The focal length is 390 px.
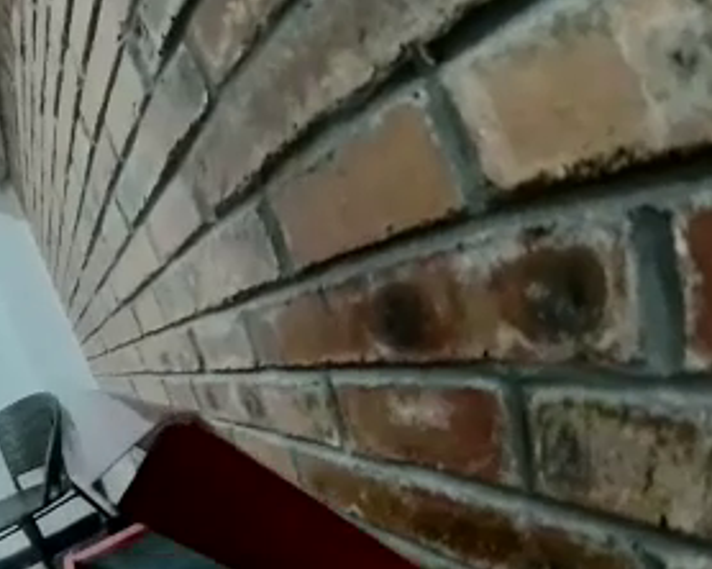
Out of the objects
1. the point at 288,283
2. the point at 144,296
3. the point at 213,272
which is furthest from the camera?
the point at 144,296

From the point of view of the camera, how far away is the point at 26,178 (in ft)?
2.654

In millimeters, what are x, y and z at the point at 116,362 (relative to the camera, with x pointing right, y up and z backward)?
(-497, -145, -707)

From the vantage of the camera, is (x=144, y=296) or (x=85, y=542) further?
(x=85, y=542)

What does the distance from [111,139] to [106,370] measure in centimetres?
73.8

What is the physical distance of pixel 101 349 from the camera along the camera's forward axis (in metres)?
0.800

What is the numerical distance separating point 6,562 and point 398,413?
171.7 centimetres

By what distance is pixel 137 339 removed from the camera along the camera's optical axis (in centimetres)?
54.1

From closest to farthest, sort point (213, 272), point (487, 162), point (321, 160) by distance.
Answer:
point (487, 162)
point (321, 160)
point (213, 272)

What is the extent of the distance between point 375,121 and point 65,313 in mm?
1381

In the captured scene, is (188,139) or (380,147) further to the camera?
(188,139)

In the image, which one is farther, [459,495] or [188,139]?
[188,139]

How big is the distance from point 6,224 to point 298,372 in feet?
4.732

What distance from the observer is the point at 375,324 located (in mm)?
212

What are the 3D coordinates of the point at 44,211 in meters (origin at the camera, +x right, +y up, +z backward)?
(-0.710, 0.236, -0.765)

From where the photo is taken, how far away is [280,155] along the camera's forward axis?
22.1 centimetres

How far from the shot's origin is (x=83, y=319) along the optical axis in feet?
2.817

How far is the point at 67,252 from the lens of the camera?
0.720 m

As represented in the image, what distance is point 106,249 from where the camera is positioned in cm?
50.3

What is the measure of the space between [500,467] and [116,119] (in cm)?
41.5

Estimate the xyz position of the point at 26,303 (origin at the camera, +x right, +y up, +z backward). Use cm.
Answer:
(-111.2, 1.2, -104.5)

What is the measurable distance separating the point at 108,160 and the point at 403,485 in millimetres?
430

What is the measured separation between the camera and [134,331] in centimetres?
52.2
